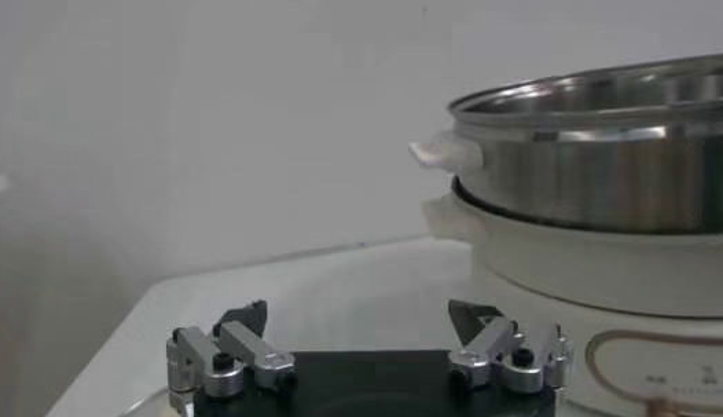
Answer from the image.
**Could you work out the distance between the steamer seen at (x=606, y=191) and the spot at pixel (x=579, y=168)? Answer in inches. Number only.**
0.8

**am i right that the spot at pixel (x=274, y=314) is further from camera than the spot at pixel (x=608, y=201)
Write 1 for yes and 0 for no.**
1

**Work out how far the spot at pixel (x=715, y=344) is from the spot at pixel (x=274, y=314). Answer in inches. Number only.**
16.3

**What distance separates the spot at pixel (x=418, y=121) from the camera? Answer in inches. Number only.**
25.5

**farther from camera: the spot at pixel (x=461, y=194) or the spot at pixel (x=715, y=344)?**
spot at pixel (x=461, y=194)

**Can you tell if the steamer seen at (x=606, y=191) is more than 5 inches away from the camera? Write 1 for yes and 0 for no.**
1

**Estimate depth: the spot at pixel (x=579, y=168). Answer in inches. Number only.**
10.5

